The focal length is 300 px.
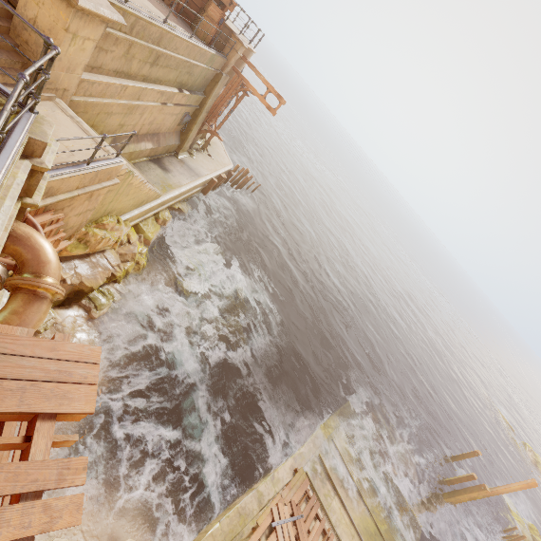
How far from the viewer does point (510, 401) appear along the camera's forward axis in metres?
67.7

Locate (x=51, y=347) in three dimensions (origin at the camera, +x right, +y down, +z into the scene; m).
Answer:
(-1.83, 0.65, 2.51)

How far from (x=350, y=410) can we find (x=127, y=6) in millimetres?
20812

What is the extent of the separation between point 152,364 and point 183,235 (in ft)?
29.7

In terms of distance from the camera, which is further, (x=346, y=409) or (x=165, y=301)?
(x=346, y=409)

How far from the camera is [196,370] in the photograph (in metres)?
12.8

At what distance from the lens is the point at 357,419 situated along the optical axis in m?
18.6

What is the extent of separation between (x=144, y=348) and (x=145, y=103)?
9812 mm

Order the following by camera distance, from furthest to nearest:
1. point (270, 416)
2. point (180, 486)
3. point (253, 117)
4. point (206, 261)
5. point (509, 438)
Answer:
point (253, 117) → point (509, 438) → point (206, 261) → point (270, 416) → point (180, 486)

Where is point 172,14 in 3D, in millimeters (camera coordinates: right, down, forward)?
(-4305, -11183, 13117)

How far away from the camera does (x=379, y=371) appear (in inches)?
1069

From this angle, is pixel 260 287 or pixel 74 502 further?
pixel 260 287

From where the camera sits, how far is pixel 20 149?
3.63 m

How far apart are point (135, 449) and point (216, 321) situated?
6750 millimetres

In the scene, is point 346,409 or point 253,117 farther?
point 253,117

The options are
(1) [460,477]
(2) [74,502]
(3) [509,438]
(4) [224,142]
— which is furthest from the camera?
(3) [509,438]

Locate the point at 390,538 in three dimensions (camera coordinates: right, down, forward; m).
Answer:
(5.56, 12.44, 14.30)

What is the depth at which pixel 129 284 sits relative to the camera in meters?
12.2

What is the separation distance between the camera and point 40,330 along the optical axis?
853cm

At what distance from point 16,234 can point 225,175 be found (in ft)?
66.4

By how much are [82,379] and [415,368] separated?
38.3 metres

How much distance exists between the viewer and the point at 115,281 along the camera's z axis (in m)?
11.6

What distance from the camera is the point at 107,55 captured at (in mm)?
9095
